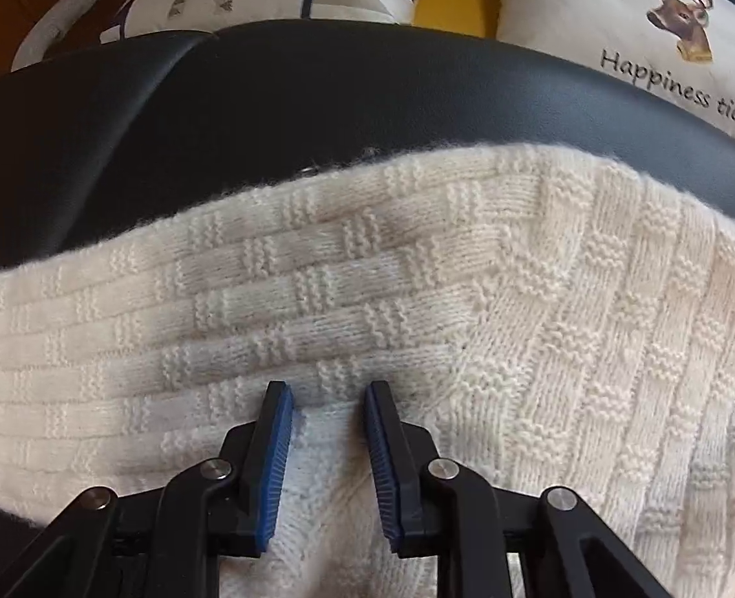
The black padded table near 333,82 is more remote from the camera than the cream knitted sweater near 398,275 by 0.062 m.
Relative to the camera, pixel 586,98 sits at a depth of 0.172 m.
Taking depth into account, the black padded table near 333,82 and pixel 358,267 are 0.121 m apart.
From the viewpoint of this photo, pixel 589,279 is 0.121 m away.
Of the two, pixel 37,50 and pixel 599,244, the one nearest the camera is pixel 599,244.
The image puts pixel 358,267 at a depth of 0.130 m.
